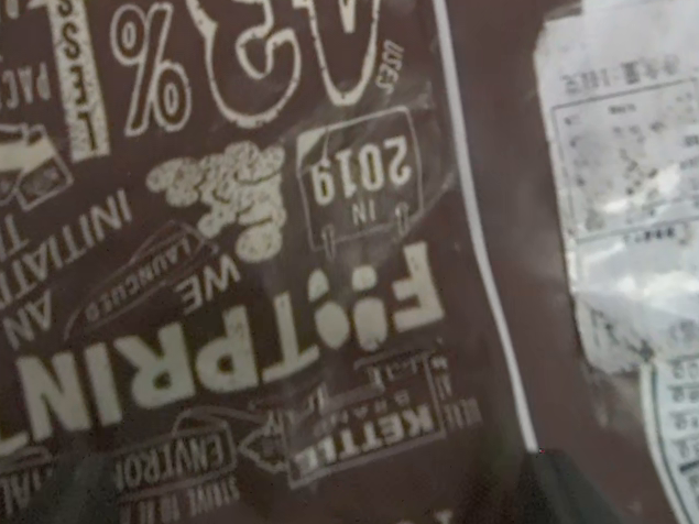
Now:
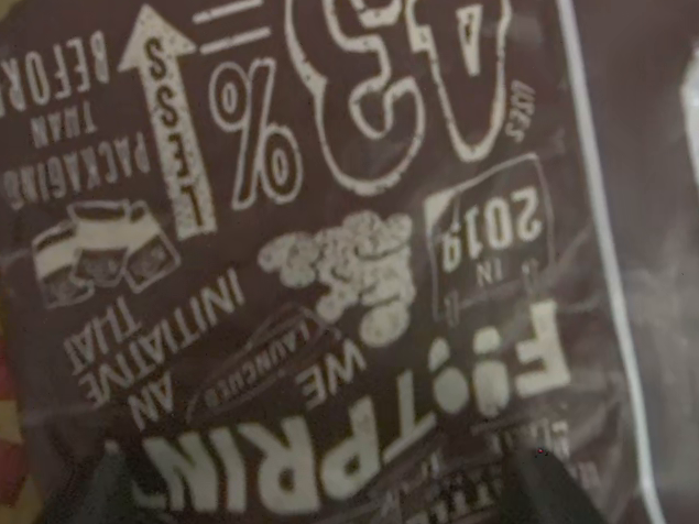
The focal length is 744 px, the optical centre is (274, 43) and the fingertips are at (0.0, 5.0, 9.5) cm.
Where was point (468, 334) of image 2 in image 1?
[345, 269]
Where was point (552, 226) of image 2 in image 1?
[420, 173]
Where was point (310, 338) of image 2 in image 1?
[191, 252]
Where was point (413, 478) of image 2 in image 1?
[298, 408]
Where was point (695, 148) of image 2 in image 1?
[545, 108]
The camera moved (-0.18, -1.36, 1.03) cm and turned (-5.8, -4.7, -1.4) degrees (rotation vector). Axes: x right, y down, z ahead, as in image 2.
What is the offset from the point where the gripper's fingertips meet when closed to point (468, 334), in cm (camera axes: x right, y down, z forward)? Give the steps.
Match in image 1: (345, 269)
Lens distortion: small
Corrected for the turn = (345, 269) rotated by (5.8, 4.7, 1.4) degrees = (400, 193)
Disparity in y = 193 − 334 = -141 px
Pixels from centre = 193 − 43 = 150 px
Depth = (focal length × move down − pixels from centre × move ahead) / disparity = (744 × (-1.36) − 150 × 1.03) / (-141) = (-1011.84 − 154.5) / (-141) = -1166.34 / (-141) = 8.3 cm
Right of the camera ≈ 2.1 cm
Down from the camera ≈ 3.0 cm
From the fingertips = (right, down, depth) − fingertips = (2.1, 3.0, 8.3) − (0.0, 5.0, 9.5) = (2.1, -2.0, -1.2) cm
Between the fingers? no
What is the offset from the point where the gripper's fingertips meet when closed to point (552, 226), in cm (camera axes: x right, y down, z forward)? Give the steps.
Match in image 1: (420, 173)
Lens distortion: small
Corrected for the turn = (420, 173) rotated by (5.8, 4.7, 1.4) degrees = (480, 102)
Disparity in y = 102 − 226 = -124 px
Pixels from centre = 102 − 43 = 59 px
Depth = (focal length × move down − pixels from centre × move ahead) / disparity = (744 × (-1.36) − 59 × 1.03) / (-124) = (-1011.84 − 60.77) / (-124) = -1072.61 / (-124) = 8.7 cm
Right of the camera = (x − centre x) × depth / focal length = (552 − 274) × 8.7 / 744 = 3.3 cm
Down from the camera = (y − centre y) × depth / focal length = (226 − 43) × 8.7 / 744 = 2.1 cm
From the fingertips = (right, down, depth) − fingertips = (3.3, 2.1, 8.7) − (0.0, 5.0, 9.5) = (3.3, -2.9, -0.8) cm
Between the fingers? no
